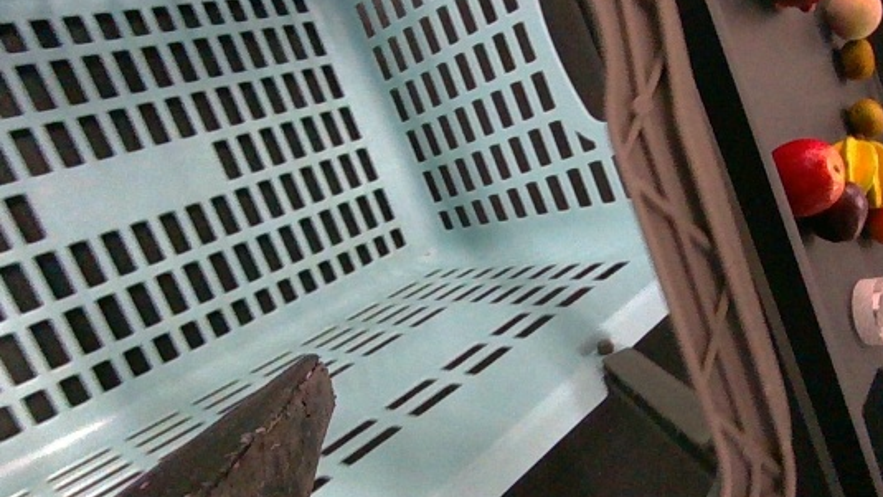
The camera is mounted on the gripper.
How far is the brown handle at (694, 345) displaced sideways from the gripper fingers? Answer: 1.8 cm to the right.
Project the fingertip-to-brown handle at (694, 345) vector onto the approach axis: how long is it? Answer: 1.1 cm.
